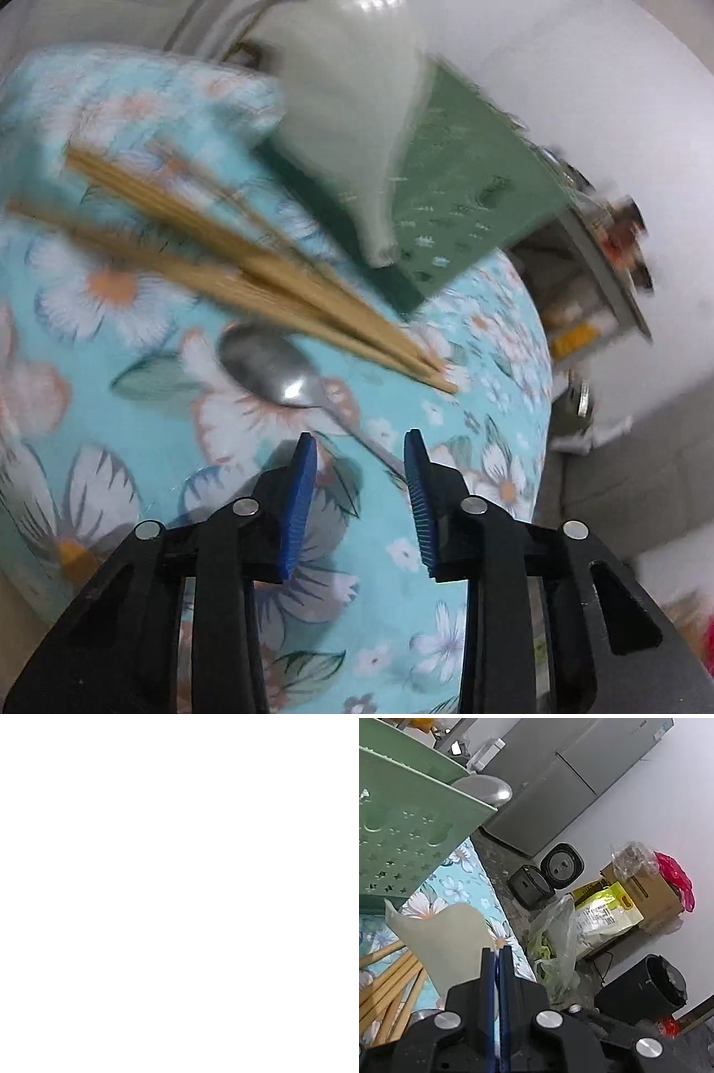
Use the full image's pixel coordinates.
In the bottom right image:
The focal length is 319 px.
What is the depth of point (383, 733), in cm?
20.8
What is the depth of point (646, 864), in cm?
167.4
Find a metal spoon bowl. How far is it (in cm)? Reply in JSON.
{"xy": [486, 790], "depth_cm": 25.8}
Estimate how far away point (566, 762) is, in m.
1.932
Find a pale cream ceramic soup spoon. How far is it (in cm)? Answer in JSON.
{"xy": [447, 943], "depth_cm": 16.5}
